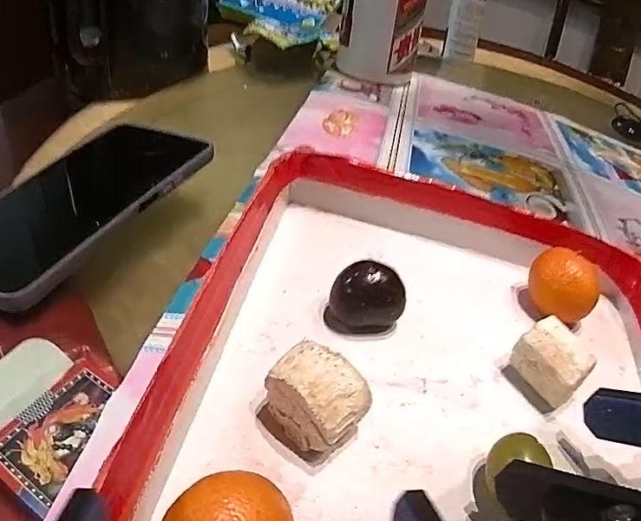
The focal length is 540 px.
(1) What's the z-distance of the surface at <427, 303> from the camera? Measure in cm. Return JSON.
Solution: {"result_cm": 23.3}
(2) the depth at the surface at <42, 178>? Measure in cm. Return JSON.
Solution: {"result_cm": 26.8}
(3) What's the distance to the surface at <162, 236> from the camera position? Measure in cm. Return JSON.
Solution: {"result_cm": 26.7}
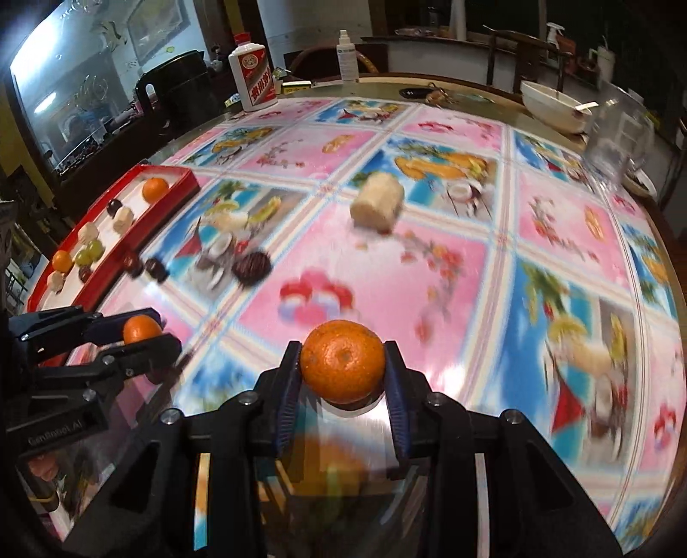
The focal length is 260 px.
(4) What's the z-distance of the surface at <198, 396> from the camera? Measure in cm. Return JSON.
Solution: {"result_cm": 12.8}
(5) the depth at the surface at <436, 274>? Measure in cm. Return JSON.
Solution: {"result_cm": 15.6}
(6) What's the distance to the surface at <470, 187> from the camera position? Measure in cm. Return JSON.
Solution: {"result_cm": 20.5}
